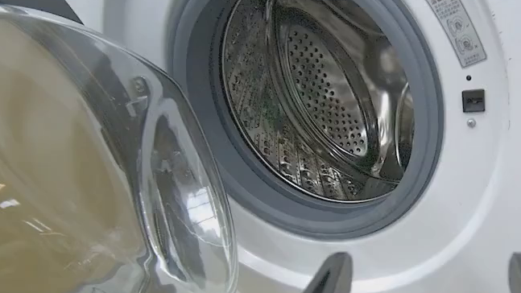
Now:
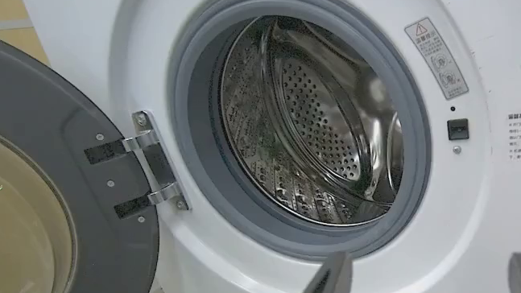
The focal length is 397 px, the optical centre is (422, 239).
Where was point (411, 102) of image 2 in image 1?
[424, 70]
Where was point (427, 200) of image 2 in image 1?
[438, 177]
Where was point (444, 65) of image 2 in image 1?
[460, 29]
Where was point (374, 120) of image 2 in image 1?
[383, 93]
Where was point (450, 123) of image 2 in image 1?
[465, 94]
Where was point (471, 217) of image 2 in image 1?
[484, 196]
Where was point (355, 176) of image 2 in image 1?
[362, 152]
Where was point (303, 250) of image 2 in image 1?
[307, 227]
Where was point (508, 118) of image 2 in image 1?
out of view
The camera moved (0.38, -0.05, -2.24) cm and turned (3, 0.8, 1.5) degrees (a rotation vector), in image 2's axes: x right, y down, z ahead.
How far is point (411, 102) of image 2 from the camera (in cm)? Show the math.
In image 1: (424, 70)
Lens distortion: small
With the camera's turn undone = (424, 70) rotated by (-3, -0.8, -1.5) degrees = (414, 94)
Shift in y = 94 − 102 = -8 px, too small to triangulate
Estimated depth ≈ 42.3 cm
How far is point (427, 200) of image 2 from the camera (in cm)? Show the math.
In image 1: (438, 177)
Lens distortion: small
With the camera's turn undone = (438, 177) rotated by (-3, -0.8, -1.5) degrees = (431, 198)
Shift in x = 431 − 427 = 4 px, too small to triangulate
Estimated depth ≈ 47.5 cm
